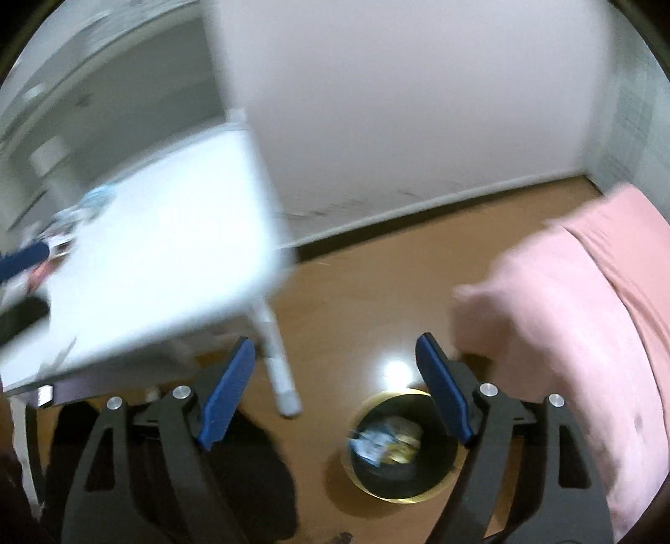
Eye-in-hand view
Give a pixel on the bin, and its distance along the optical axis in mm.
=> <400, 454>, 507mm
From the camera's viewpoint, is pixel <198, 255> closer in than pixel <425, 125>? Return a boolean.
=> true
